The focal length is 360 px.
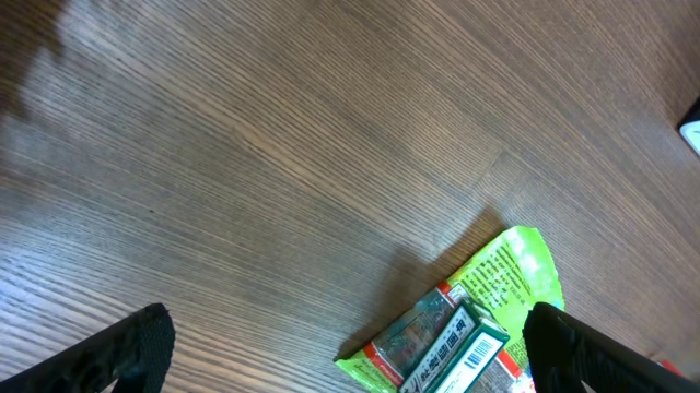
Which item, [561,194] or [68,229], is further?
[561,194]

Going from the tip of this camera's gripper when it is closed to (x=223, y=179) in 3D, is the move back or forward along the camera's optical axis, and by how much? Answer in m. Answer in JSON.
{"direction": "forward", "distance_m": 0.119}

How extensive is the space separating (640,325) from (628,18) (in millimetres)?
306

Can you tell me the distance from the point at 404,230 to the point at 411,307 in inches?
2.60

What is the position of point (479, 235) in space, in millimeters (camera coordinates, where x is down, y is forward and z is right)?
(30, 279, 101)

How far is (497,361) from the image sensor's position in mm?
276

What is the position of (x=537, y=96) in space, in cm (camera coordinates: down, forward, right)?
(-7.4, 25.9, 13.7)

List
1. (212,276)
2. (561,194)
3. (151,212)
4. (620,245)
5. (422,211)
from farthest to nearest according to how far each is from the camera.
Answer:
(620,245)
(561,194)
(422,211)
(212,276)
(151,212)

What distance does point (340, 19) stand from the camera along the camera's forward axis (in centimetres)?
20.9

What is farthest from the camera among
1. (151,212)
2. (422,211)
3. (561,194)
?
(561,194)

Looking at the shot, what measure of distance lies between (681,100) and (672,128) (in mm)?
23

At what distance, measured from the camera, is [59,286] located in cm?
20.6

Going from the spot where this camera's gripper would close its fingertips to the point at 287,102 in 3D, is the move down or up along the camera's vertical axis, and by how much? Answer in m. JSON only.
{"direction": "up", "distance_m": 0.091}

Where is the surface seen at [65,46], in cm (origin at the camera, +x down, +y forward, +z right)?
(-7.6, 17.7, -14.4)

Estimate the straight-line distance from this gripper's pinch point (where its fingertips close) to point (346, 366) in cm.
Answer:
20.1

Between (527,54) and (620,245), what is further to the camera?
(620,245)

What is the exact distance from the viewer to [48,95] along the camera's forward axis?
0.18m

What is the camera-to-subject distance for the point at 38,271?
7.91 inches

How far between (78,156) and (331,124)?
0.466ft

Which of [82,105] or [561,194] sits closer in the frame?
[82,105]

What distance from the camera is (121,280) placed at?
215mm

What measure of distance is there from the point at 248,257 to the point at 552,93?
0.814 ft

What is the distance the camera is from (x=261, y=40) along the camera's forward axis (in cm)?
20.0

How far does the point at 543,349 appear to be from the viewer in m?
0.09

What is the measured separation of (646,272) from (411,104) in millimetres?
309

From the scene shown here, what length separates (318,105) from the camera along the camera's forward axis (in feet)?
0.72

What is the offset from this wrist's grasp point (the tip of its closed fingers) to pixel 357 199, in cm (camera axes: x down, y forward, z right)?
(-3.3, 14.7, 0.5)
